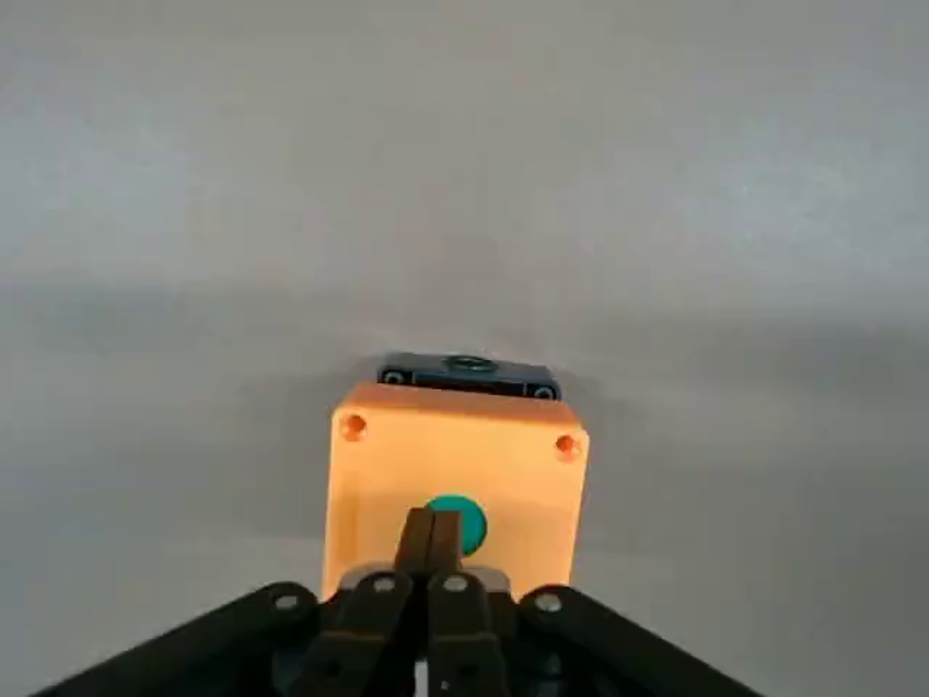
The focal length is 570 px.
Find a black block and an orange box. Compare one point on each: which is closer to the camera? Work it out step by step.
Black block: pixel (424, 369), depth: about 21.3 cm
Orange box: pixel (375, 465), depth: about 16.7 cm
Compare the depths: 16.7 < 21.3
Closer to the camera: orange box
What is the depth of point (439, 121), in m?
0.227
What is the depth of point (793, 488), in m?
0.252
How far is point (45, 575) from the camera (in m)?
0.259
